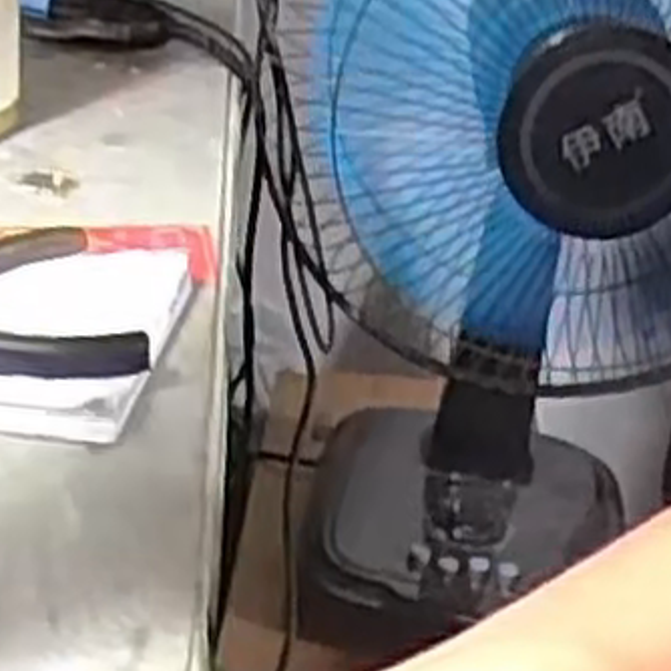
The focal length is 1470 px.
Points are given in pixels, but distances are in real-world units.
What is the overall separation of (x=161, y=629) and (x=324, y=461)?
0.666 meters

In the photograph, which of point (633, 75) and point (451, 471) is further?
point (451, 471)

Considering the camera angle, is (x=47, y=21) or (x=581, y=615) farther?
(x=47, y=21)

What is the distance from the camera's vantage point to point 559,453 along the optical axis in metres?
1.018

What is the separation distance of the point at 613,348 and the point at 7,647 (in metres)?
0.502

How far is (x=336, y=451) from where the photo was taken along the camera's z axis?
3.380ft

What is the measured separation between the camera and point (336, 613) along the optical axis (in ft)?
2.832

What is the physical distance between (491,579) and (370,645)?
82 mm

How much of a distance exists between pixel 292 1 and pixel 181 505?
0.411 meters

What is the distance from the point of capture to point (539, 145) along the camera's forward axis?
27.59 inches

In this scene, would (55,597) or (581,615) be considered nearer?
(581,615)

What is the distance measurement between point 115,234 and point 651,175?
27.9 centimetres

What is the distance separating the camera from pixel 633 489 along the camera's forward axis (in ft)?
4.052

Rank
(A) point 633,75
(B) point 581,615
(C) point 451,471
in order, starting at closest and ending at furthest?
(B) point 581,615 < (A) point 633,75 < (C) point 451,471

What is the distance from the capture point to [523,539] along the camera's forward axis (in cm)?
91.7

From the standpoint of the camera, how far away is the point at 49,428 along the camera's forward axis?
0.440m

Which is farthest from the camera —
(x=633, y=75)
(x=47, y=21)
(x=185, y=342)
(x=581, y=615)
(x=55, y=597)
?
(x=47, y=21)

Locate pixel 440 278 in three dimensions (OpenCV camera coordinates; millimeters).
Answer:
(58, -31, 810)

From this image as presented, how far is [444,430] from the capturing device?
1028 millimetres

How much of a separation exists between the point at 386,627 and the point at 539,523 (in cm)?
13.5

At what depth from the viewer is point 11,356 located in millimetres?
455

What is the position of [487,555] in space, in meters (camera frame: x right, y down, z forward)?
(0.092, 0.134, 0.888)

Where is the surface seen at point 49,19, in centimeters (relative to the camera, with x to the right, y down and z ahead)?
(-14.5, -16.0, 75.3)
